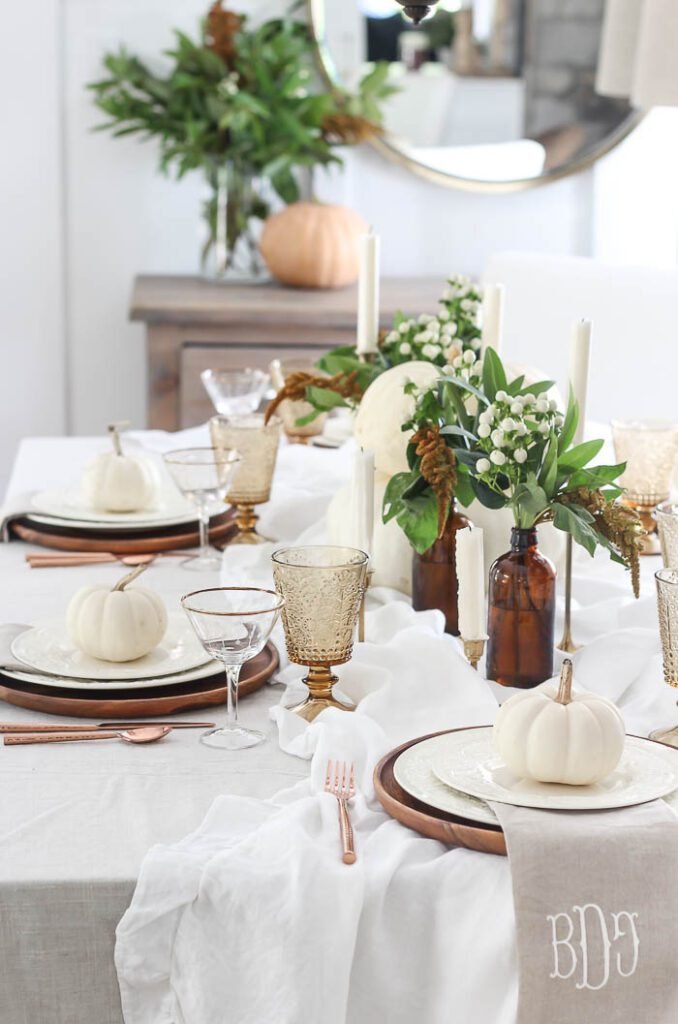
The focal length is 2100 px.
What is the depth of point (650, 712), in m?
2.215
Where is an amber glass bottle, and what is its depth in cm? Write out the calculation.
Location: (521, 613)
Edges: (519, 685), (523, 529)
Apparent size = √((523 − 519)² + (685 − 529)²) = 156 px
Physical size ≈ 16.8 cm
Depth = focal length × physical size / apparent size = 2100 × 16.8 / 156 = 226.2 cm
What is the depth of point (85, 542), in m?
2.825
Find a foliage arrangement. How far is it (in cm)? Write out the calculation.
Location: (507, 463)
Edges: (405, 424), (640, 524)
Apparent size = √((640 − 405)² + (524 − 424)²) = 255 px
Physical size ≈ 27.6 cm
Depth = focal length × physical size / apparent size = 2100 × 27.6 / 255 = 227.3 cm
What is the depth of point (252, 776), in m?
2.055
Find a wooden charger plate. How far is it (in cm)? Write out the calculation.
Location: (121, 538)
Edges: (16, 536), (234, 531)
Apparent size = √((234 − 16)² + (536 − 531)²) = 218 px
Physical size ≈ 29.6 cm
Depth = focal length × physical size / apparent size = 2100 × 29.6 / 218 = 285.1 cm
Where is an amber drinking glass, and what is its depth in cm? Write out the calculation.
Location: (321, 614)
Edges: (314, 717), (321, 547)
Apparent size = √((321 − 314)² + (717 − 547)²) = 170 px
Physical size ≈ 17.5 cm
Depth = focal length × physical size / apparent size = 2100 × 17.5 / 170 = 216.2 cm
